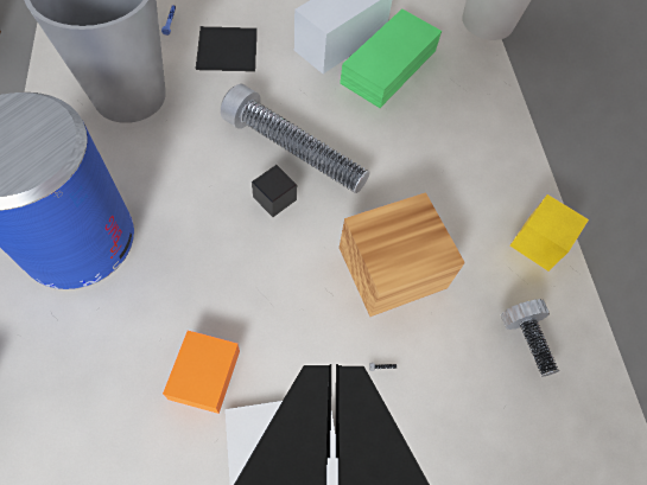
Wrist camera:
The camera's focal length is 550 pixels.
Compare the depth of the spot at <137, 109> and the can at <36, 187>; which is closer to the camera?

Pretty sure it's the can at <36, 187>.

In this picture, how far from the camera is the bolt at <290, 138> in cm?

39.5 cm.

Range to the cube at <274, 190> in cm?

37.4 cm, roughly.

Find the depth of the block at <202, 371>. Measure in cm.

Approximately 32.1 cm.

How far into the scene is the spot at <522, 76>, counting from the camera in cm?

Close to 46.9 cm.

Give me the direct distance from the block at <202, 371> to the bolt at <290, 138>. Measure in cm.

Looks like 17.5 cm.

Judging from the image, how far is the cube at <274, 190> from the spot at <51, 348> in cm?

That's roughly 17.1 cm.

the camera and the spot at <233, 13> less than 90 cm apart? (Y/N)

Y.

